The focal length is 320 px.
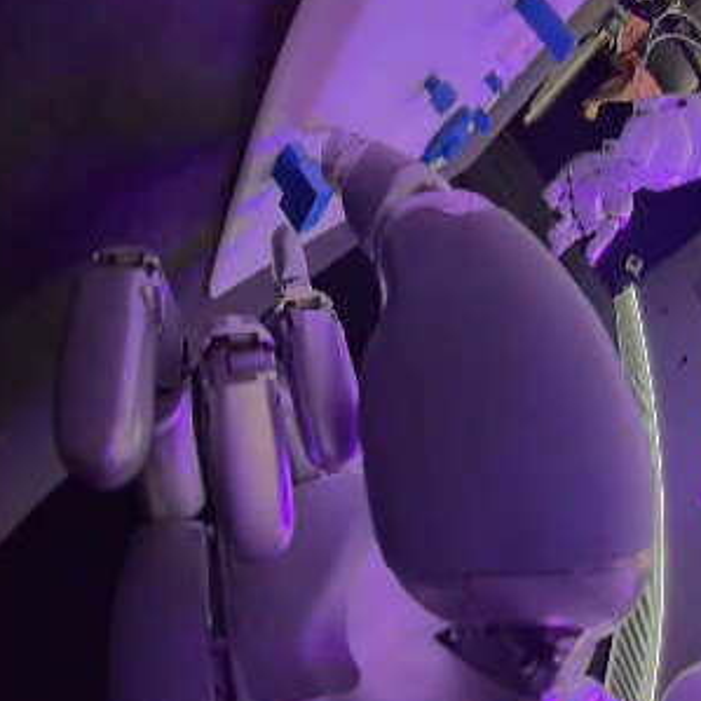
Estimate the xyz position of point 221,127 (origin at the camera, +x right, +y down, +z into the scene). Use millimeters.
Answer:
(-46, -60, 93)

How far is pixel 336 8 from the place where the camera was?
2.58 inches

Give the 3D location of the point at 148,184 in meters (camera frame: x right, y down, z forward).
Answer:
(-0.068, -0.041, 0.087)

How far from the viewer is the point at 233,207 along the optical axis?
0.414 feet

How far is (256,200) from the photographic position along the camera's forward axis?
0.440ft

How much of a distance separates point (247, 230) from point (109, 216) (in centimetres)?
7.5

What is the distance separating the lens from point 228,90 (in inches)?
3.22

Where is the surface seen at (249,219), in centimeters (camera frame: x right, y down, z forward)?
(-4.9, -4.9, 14.2)

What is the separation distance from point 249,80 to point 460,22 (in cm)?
9.1

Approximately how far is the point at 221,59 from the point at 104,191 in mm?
48

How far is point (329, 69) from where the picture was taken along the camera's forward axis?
0.253 ft

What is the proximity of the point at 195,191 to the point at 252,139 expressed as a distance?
0.092 ft

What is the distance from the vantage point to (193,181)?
0.103 m

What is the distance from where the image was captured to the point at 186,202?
0.358ft

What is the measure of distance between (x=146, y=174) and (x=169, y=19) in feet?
0.141

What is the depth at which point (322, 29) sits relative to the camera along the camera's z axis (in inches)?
2.78

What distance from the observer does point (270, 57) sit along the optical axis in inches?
3.22

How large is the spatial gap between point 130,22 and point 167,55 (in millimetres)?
14
